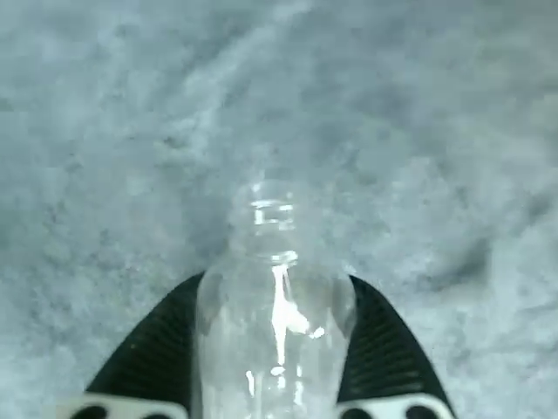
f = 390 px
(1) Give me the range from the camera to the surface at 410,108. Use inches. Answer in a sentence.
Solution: The z-distance from the camera to the surface at 410,108 is 3.9 in.
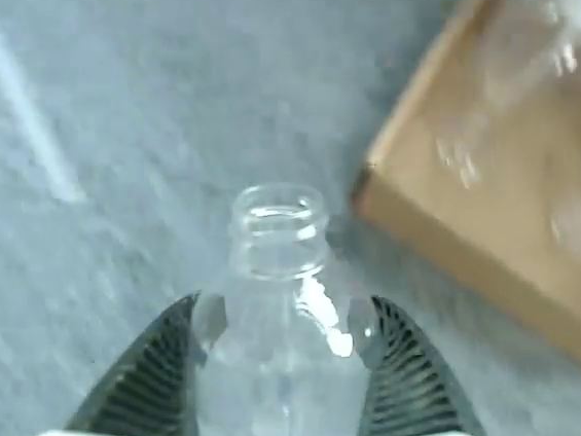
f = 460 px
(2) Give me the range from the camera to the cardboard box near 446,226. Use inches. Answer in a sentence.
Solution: The z-distance from the camera to the cardboard box near 446,226 is 7.8 in.
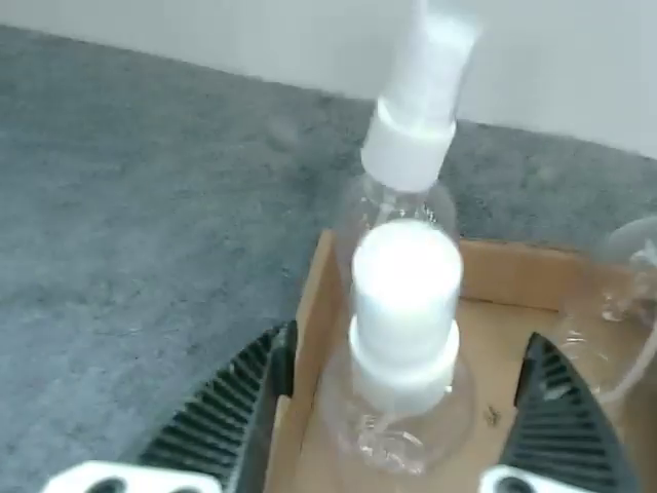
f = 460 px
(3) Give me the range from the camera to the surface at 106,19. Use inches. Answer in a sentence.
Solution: The z-distance from the camera to the surface at 106,19 is 14.8 in.
